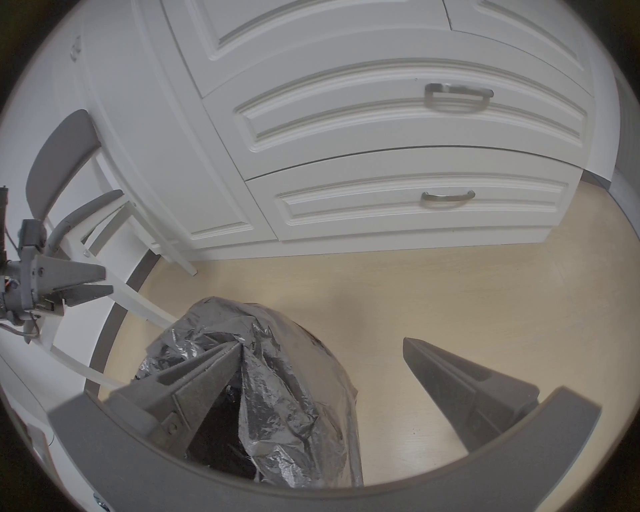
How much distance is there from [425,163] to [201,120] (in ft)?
1.345

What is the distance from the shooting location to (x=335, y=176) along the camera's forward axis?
11.74 inches

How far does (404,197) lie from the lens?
0.302m

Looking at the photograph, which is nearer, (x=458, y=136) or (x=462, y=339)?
(x=458, y=136)

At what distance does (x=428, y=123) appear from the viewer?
19.2 centimetres

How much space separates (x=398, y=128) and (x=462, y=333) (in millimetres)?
380

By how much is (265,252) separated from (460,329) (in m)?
0.545

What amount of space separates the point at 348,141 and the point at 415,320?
1.150 ft

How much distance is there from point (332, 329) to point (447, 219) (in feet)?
1.123

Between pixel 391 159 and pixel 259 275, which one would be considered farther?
pixel 259 275

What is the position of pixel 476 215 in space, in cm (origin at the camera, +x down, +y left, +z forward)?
(-8.8, -33.7, 28.8)

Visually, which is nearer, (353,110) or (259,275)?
(353,110)

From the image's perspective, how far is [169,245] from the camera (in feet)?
1.681

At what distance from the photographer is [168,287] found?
0.631 meters

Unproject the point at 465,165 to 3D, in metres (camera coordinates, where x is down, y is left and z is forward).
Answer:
(-0.157, -0.252, 0.223)

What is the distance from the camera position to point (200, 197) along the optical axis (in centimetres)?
37.9

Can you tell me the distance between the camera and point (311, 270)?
0.471 metres

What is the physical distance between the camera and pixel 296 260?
0.512 m

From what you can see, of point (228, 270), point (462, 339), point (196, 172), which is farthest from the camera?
point (228, 270)

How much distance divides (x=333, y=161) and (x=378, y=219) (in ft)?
0.502

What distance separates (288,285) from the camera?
1.510 ft

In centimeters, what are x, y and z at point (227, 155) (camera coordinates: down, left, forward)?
(-19.8, 18.1, 28.5)

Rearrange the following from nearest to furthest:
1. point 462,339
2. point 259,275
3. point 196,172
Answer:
point 462,339 → point 196,172 → point 259,275
